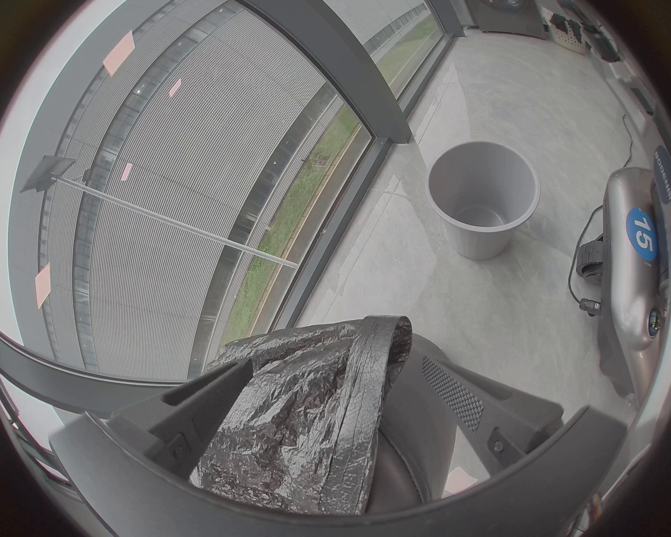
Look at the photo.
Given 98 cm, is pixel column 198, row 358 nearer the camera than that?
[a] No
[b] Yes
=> [b] Yes
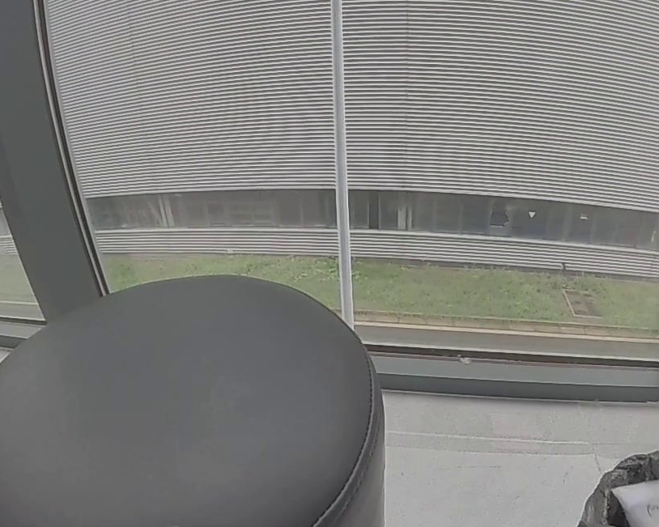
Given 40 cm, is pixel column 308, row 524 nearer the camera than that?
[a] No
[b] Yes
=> [b] Yes
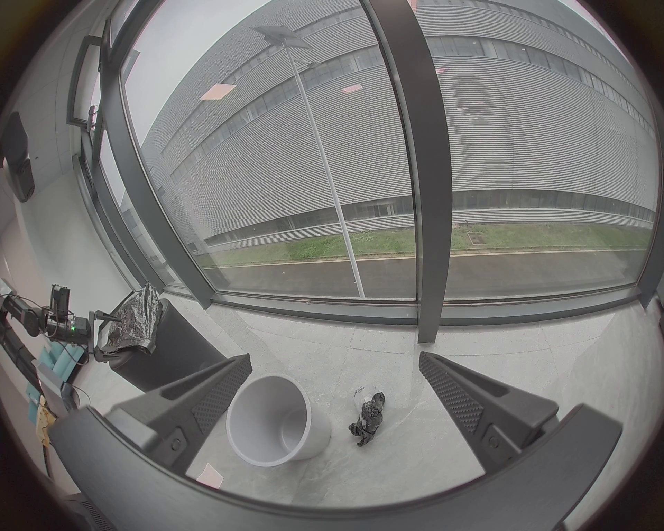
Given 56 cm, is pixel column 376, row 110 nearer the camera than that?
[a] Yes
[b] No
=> [a] Yes
